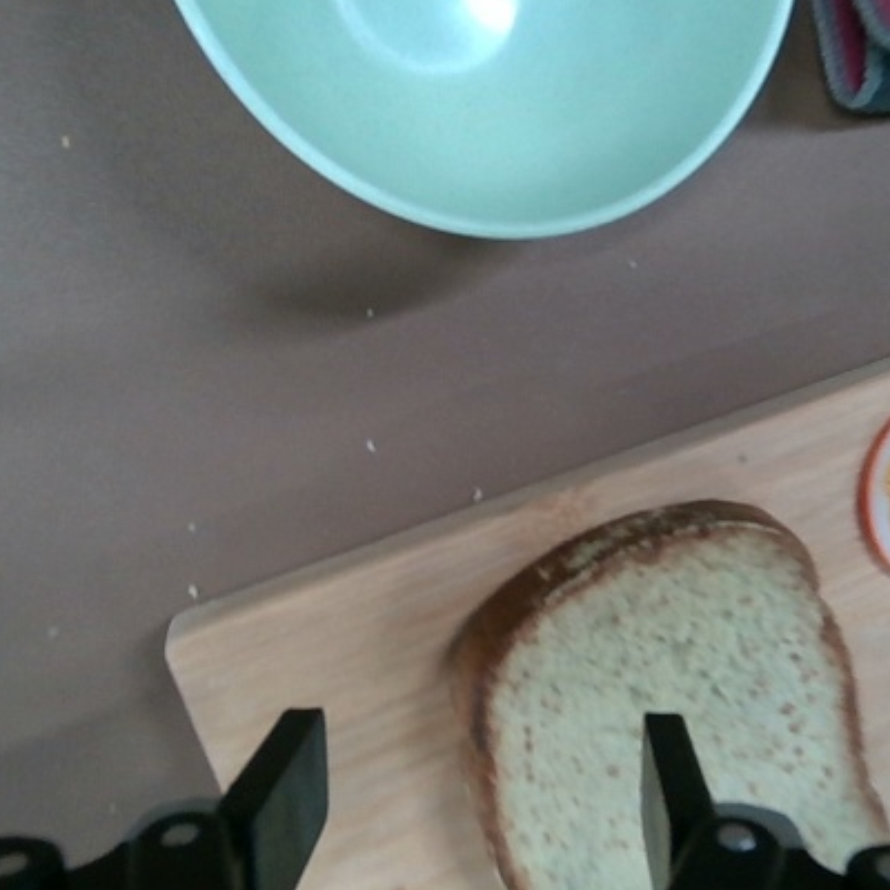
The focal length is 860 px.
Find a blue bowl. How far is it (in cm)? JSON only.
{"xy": [492, 70], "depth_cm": 19.8}
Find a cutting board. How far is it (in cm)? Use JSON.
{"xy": [345, 637], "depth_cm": 21.0}
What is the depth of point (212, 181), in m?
0.19
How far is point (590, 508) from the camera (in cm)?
22.7
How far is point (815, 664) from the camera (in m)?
0.24
